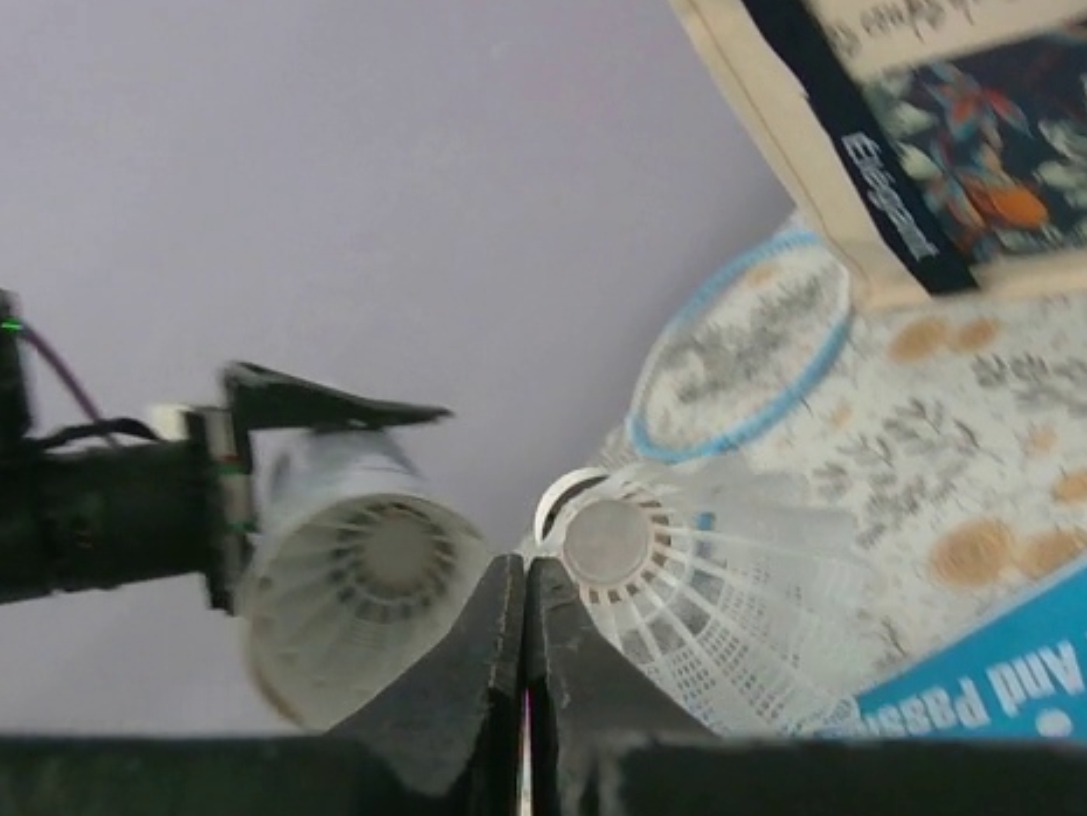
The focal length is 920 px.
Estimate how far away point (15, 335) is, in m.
0.328
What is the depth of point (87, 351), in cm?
66.5
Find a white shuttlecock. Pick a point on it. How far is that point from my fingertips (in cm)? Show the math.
Where the fingertips would meet: pixel (521, 585), depth ≈ 14.9 cm
White shuttlecock: pixel (365, 571), depth ≈ 24.3 cm
Forward = object depth - fingertip depth = 24.3 - 14.9 = 9.4 cm
Right of the fingertips ≈ -4.3 cm
Down from the fingertips ≈ 0.9 cm
Straight-line distance = √(forward² + right² + down²) = √(9.4² + (-4.3)² + 0.9²) = 10.4 cm
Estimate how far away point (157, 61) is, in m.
0.644
